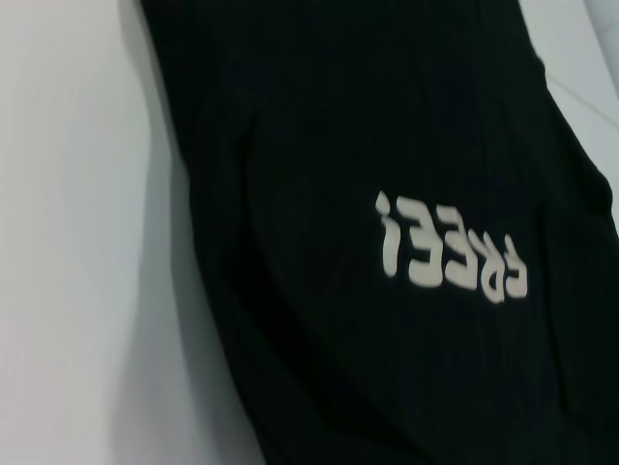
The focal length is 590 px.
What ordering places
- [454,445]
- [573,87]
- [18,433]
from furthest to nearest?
[573,87]
[454,445]
[18,433]

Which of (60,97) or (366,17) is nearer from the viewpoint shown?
(60,97)

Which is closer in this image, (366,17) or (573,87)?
(366,17)

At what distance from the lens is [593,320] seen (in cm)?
47.6

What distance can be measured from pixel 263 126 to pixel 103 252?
9.0cm

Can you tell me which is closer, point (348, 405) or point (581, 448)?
point (348, 405)

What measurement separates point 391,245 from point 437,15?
237 mm

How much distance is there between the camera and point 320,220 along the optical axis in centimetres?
26.5

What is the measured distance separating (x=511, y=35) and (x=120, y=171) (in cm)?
47.4

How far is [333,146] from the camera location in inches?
11.67

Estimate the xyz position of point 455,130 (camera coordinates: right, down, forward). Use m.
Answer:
(0.106, -0.074, 0.414)

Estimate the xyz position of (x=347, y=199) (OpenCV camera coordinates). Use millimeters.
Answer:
(22, -19, 291)

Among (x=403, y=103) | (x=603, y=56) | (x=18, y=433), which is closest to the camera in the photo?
(x=18, y=433)

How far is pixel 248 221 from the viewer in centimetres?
22.5

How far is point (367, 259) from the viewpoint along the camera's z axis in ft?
0.945

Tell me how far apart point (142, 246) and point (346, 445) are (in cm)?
11.1

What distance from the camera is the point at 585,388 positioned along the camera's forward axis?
0.424 m

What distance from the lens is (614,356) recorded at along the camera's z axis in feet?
1.577

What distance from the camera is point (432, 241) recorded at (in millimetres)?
343

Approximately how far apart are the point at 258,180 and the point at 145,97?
54 millimetres

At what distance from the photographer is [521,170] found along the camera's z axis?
479mm

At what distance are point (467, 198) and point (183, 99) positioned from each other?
22.4cm

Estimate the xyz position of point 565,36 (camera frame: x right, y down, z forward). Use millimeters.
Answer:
(335, -256, 761)
